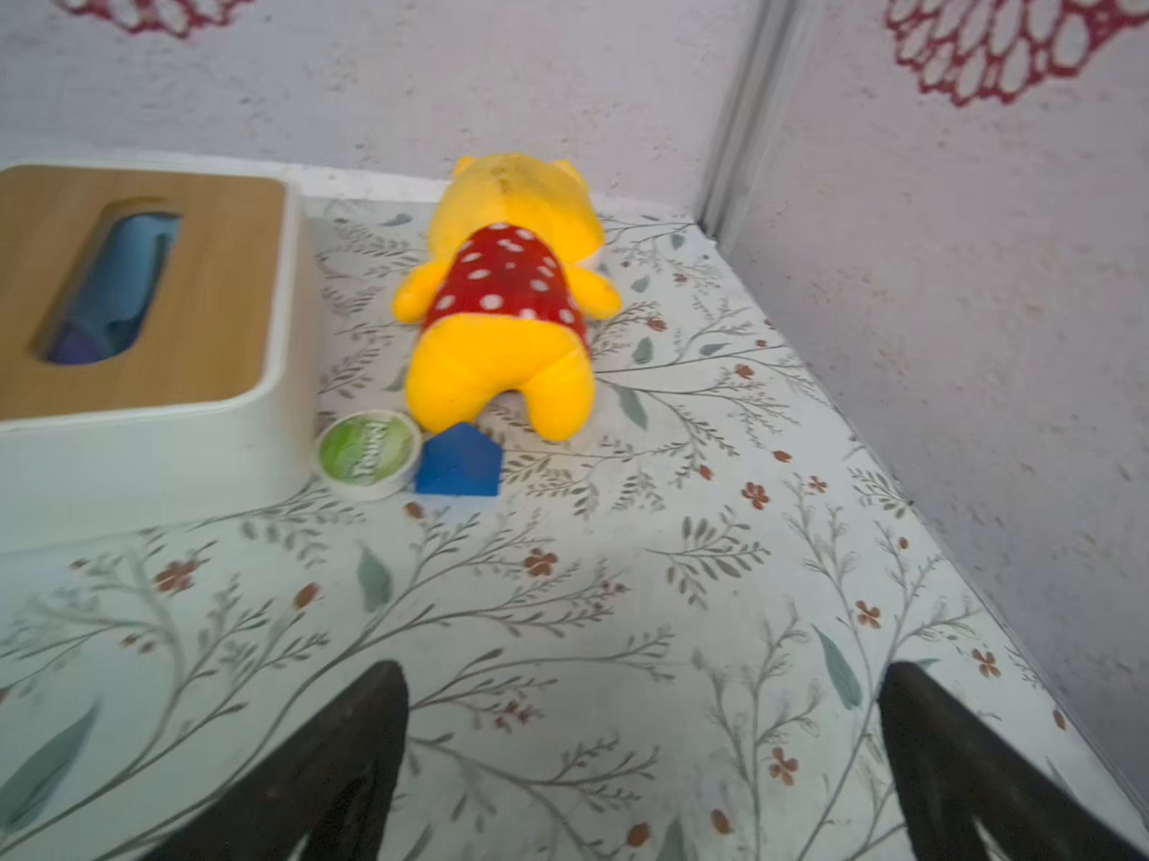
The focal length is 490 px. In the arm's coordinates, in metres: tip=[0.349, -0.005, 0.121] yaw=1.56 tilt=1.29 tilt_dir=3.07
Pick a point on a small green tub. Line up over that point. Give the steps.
Small green tub: pixel (369, 446)
Where the gripper would land: (586, 821)
Error right in the picture ≈ -0.121 m
Error up in the picture ≈ 0.131 m
Picture right, in the arm's axes = (cos(yaw), sin(yaw)) = (cos(1.56), sin(1.56)) = (0.011, 1.000)
Picture up, in the arm's axes = (-sin(yaw), cos(yaw)) = (-1.000, 0.011)
Move = error right · picture right + error up · picture up = -0.121 · (0.011, 1.000) + 0.131 · (-1.000, 0.011) = (-0.132, -0.120) m
Target = tip + move = (0.349, -0.005) + (-0.132, -0.120) = (0.217, -0.125) m
Distance to move = √((-0.132)² + (-0.120)²) = 0.178 m
Lined up to begin with (within 0.02 m)? 0.178 ≥ 0.02, so no
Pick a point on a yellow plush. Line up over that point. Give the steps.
Yellow plush: pixel (505, 303)
Where the gripper would land: (586, 821)
Error right in the picture ≈ -0.065 m
Error up in the picture ≈ 0.177 m
Picture right, in the arm's axes = (cos(yaw), sin(yaw)) = (cos(1.56), sin(1.56)) = (0.011, 1.000)
Picture up, in the arm's axes = (-sin(yaw), cos(yaw)) = (-1.000, 0.011)
Move = error right · picture right + error up · picture up = -0.065 · (0.011, 1.000) + 0.177 · (-1.000, 0.011) = (-0.178, -0.063) m
Target = tip + move = (0.349, -0.005) + (-0.178, -0.063) = (0.171, -0.068) m
Distance to move = √((-0.178)² + (-0.063)²) = 0.189 m
Lined up to begin with (within 0.02 m)? 0.189 ≥ 0.02, so no
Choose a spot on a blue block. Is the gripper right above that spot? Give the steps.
Blue block: pixel (458, 462)
Where the gripper would land: (586, 821)
Error right in the picture ≈ -0.078 m
Error up in the picture ≈ 0.131 m
Picture right, in the arm's axes = (cos(yaw), sin(yaw)) = (cos(1.56), sin(1.56)) = (0.011, 1.000)
Picture up, in the arm's axes = (-sin(yaw), cos(yaw)) = (-1.000, 0.011)
Move = error right · picture right + error up · picture up = -0.078 · (0.011, 1.000) + 0.131 · (-1.000, 0.011) = (-0.132, -0.077) m
Target = tip + move = (0.349, -0.005) + (-0.132, -0.077) = (0.217, -0.082) m
Distance to move = √((-0.132)² + (-0.077)²) = 0.153 m
Lined up (within 0.02 m)? 0.153 ≥ 0.02, so no
